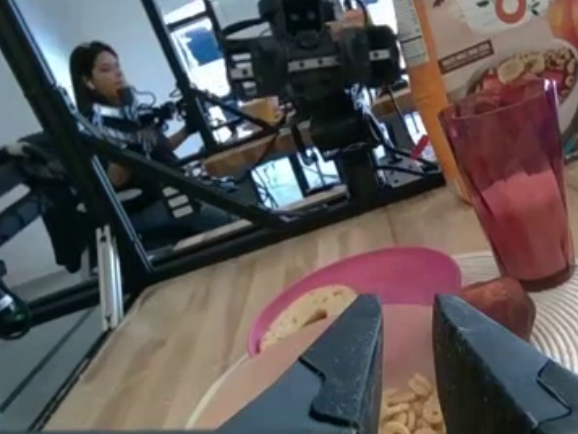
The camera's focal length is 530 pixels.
### Determine whether point (358, 115) or point (573, 416) is closer to the camera.
point (573, 416)

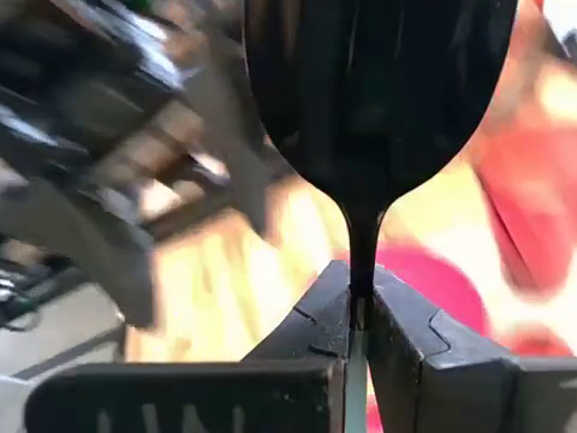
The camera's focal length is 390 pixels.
### Determine whether point (386, 226) or point (489, 22) is closer to the camera.
point (489, 22)

